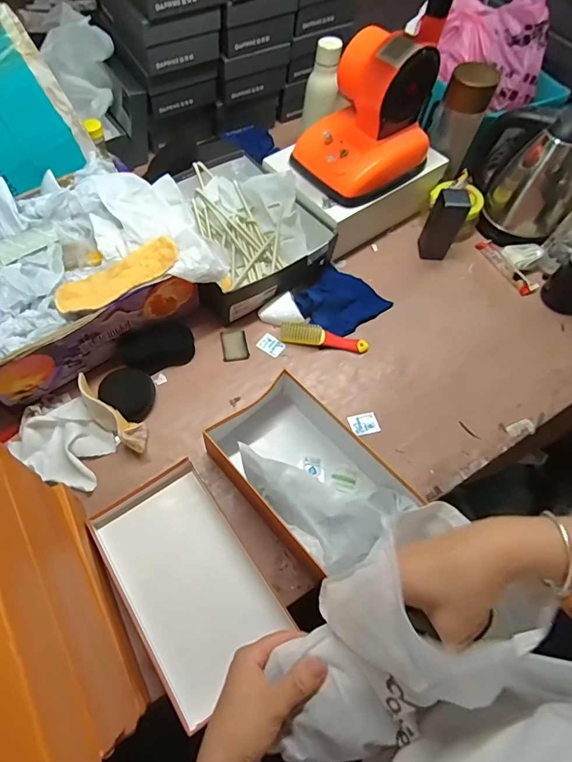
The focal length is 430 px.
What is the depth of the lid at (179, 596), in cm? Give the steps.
Edges: (90, 520), (214, 707)
Actual size across the line of sight: about 31.2 cm
Apparent size = sqrt((214 - 90)^2 + (707 - 520)^2) = 224 px
Distance = focal length * actual size / apparent size = 430 * 31.2 / 224 = 59.9 cm
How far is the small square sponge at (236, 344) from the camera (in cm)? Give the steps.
Edges: (233, 331), (237, 361)
Actual size across the line of sight: about 5.5 cm
Apparent size = sqrt((237 - 233)^2 + (361 - 331)^2) = 30 px
Distance = focal length * actual size / apparent size = 430 * 5.5 / 30 = 78.8 cm
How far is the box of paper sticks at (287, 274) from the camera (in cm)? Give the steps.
Edges: (222, 156), (252, 312)
Actual size across the line of sight: about 31.4 cm
Apparent size = sqrt((252 - 222)^2 + (312 - 156)^2) = 159 px
Distance = focal length * actual size / apparent size = 430 * 31.4 / 159 = 84.9 cm
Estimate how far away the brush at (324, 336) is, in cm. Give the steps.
Edges: (279, 331), (368, 344)
Actual size across the line of sight: about 16.4 cm
Apparent size = sqrt((368 - 279)^2 + (344 - 331)^2) = 90 px
Distance = focal length * actual size / apparent size = 430 * 16.4 / 90 = 78.4 cm
